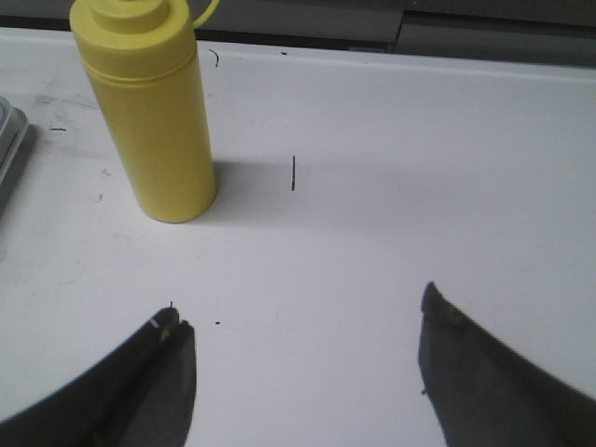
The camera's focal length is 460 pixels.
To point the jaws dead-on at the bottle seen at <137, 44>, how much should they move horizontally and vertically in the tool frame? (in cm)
8.2 cm to the left, 6.9 cm up
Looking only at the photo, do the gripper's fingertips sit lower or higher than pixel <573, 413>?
higher
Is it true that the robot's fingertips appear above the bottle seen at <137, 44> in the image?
no
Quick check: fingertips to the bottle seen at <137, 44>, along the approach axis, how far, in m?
0.143 m
